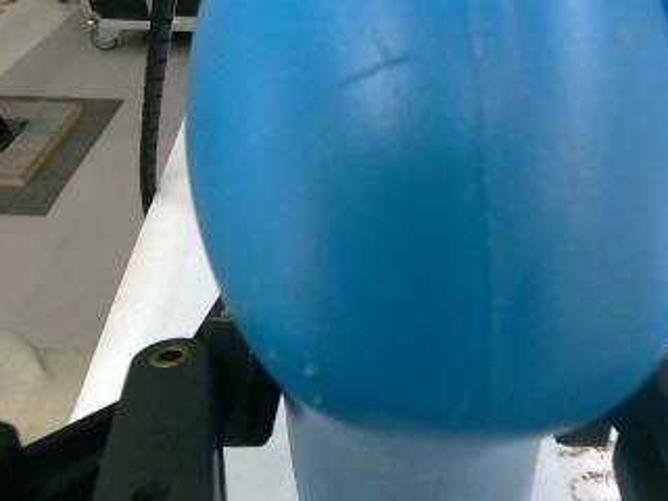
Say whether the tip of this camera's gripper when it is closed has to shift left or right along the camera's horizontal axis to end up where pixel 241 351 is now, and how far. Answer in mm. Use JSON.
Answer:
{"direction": "left", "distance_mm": 30}

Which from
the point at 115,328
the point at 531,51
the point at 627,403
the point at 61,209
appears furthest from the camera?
the point at 61,209

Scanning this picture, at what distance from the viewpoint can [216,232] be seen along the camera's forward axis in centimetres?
5.8

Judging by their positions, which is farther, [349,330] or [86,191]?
[86,191]

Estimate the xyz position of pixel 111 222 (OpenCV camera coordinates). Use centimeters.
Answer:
(-62.3, -7.9, 130.1)

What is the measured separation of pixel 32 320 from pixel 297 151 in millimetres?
1255

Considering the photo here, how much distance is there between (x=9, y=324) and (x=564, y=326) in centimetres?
129.0

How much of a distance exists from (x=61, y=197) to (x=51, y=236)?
0.167 m

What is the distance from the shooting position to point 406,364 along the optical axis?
0.052 m

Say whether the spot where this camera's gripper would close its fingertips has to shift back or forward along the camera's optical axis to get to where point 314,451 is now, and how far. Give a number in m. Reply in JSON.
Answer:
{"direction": "back", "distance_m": 0.030}

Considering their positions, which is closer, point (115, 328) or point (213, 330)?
point (213, 330)

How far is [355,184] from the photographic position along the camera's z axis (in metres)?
0.047

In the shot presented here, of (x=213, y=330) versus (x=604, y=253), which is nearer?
(x=604, y=253)

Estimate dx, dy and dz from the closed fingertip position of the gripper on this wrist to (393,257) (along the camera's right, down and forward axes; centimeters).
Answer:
(-0.8, -0.6, -6.4)

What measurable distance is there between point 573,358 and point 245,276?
0.040 m

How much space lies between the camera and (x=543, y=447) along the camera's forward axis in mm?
200

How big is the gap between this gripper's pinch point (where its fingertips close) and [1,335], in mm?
393

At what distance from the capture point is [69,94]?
5.820 feet

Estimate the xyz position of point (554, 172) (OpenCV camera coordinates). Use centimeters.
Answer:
(2.3, -0.8, 4.5)

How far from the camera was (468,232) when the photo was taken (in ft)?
0.152

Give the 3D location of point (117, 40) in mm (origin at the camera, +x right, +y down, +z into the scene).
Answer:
(-980, -956, 2097)

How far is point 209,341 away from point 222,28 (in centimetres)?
5.2

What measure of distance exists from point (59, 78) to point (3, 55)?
348mm

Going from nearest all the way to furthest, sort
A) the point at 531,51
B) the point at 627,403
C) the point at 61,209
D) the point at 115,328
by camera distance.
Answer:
the point at 531,51
the point at 627,403
the point at 115,328
the point at 61,209

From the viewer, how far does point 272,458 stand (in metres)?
0.199

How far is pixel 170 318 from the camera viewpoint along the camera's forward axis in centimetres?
24.8

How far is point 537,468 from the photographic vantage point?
19.4 cm
